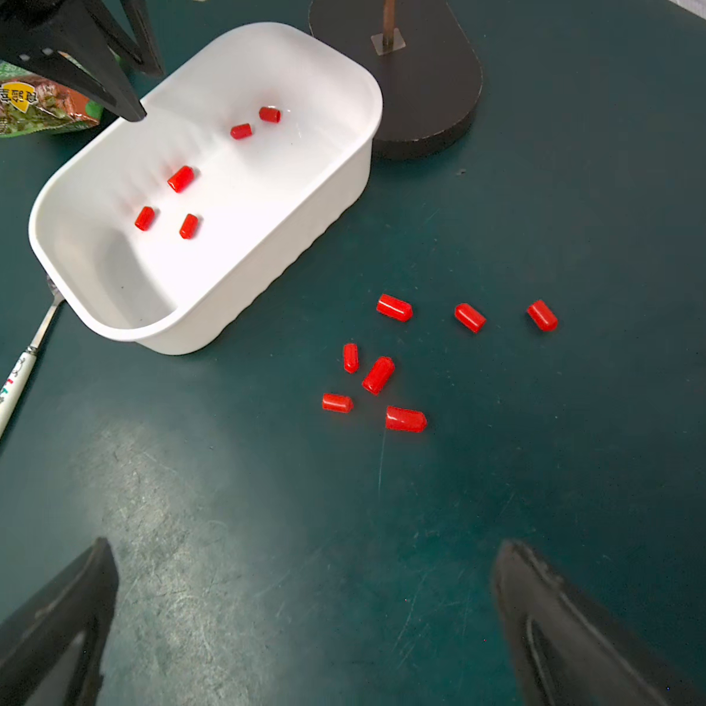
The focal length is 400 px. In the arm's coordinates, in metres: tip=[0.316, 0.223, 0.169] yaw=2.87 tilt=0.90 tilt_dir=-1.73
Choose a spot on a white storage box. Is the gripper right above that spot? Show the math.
White storage box: at (157, 290)
Going straight down, the gripper lands at: (333, 552)
Gap right in the picture ≈ -0.138 m
Gap up in the picture ≈ 0.179 m
Picture right, in the arm's axes = (cos(yaw), sin(yaw)) = (cos(2.87), sin(2.87)) = (-0.963, 0.268)
Picture up, in the arm's axes = (-sin(yaw), cos(yaw)) = (-0.268, -0.963)
Move = gap right × picture right + gap up × picture up = -0.138 × (-0.963, 0.268) + 0.179 × (-0.268, -0.963) = (0.085, -0.209) m
Goal = tip + move = (0.316, 0.223) + (0.085, -0.209) = (0.401, 0.014) m
Distance to move = √(0.085² + (-0.209)²) = 0.226 m
Lined up (within 0.02 m)? 0.226 ≥ 0.02, so no
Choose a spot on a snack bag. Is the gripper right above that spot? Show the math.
Snack bag: at (16, 104)
Going straight down, the gripper lands at: (333, 552)
Gap right in the picture ≈ -0.268 m
Gap up in the picture ≈ 0.332 m
Picture right, in the arm's axes = (cos(yaw), sin(yaw)) = (cos(2.87), sin(2.87)) = (-0.963, 0.268)
Picture up, in the arm's axes = (-sin(yaw), cos(yaw)) = (-0.268, -0.963)
Move = gap right × picture right + gap up × picture up = -0.268 × (-0.963, 0.268) + 0.332 × (-0.268, -0.963) = (0.169, -0.392) m
Goal = tip + move = (0.316, 0.223) + (0.169, -0.392) = (0.485, -0.169) m
Distance to move = √(0.169² + (-0.392)²) = 0.427 m
Lined up (within 0.02 m)? 0.427 ≥ 0.02, so no
